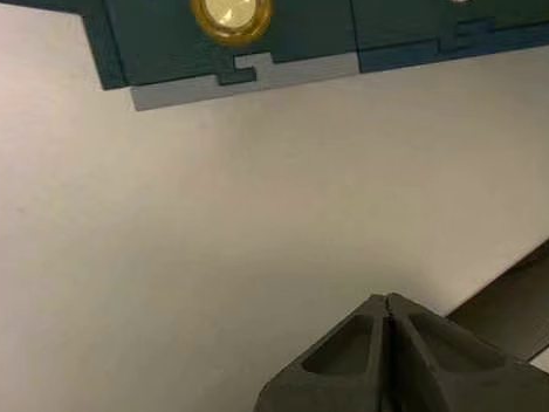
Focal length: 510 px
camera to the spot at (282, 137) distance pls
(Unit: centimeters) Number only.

32.9

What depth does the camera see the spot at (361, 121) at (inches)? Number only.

12.9

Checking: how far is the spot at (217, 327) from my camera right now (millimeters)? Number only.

364

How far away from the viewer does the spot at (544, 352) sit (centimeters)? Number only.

45.4

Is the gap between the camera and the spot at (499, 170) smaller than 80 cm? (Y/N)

Y

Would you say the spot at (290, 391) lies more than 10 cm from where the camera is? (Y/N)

N

